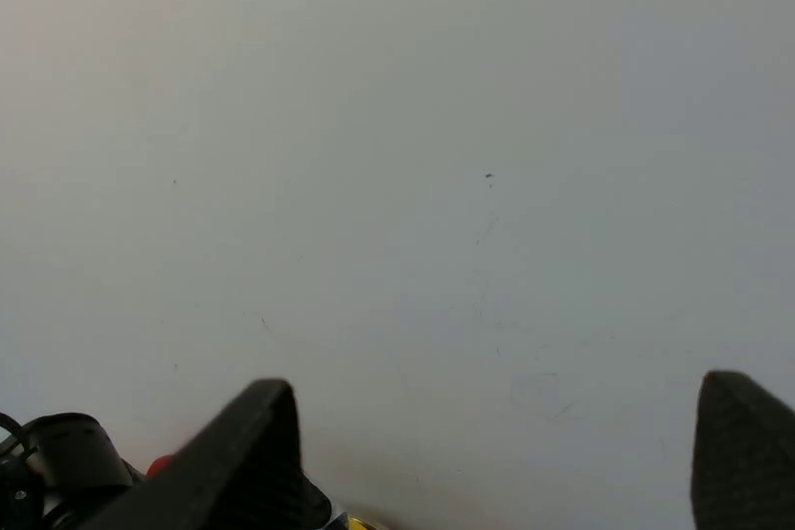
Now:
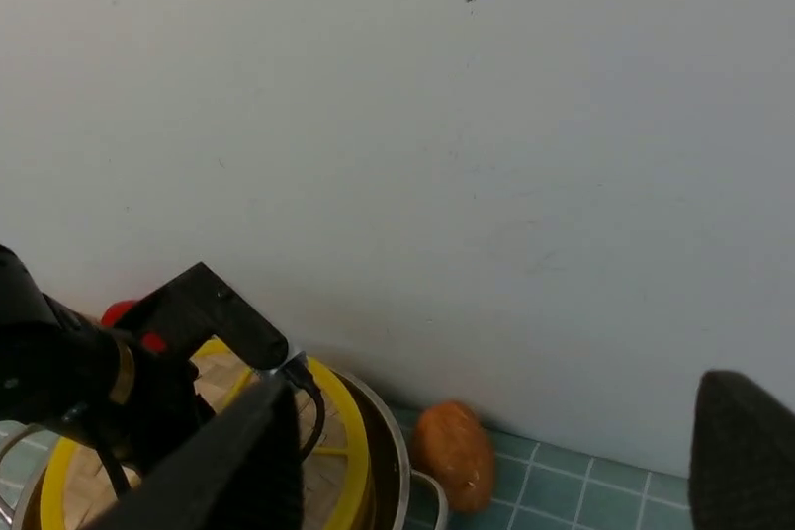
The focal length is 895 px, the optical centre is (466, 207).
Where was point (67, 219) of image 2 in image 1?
[122, 378]
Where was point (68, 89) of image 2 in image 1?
[132, 261]
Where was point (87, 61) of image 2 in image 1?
[150, 236]
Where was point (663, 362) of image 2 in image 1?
[684, 511]
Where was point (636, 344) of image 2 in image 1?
[656, 494]
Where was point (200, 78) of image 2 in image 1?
[251, 250]
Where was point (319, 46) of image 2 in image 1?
[358, 222]
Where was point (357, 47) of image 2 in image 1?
[392, 222]
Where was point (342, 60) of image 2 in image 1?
[378, 233]
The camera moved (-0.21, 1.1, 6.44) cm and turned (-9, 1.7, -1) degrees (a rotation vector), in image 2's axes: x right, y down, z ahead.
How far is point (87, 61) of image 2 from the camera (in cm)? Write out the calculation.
Same point in image 1: (150, 236)
Lens distortion: small
With the camera's turn undone = (150, 236) rotated by (9, -1.7, 1) degrees = (118, 88)
Parallax in x = 118 - 87 = 31 px
Pixels from centre = 118 - 466 = -348 px
Depth = (focal length * move right - pixels from centre * move ahead) / parallax = (895 * (-0.21) - (-348) * 6.44) / 31 = (-187.95 - (-2241.12)) / 31 = 2053.17 / 31 = 66.2 cm
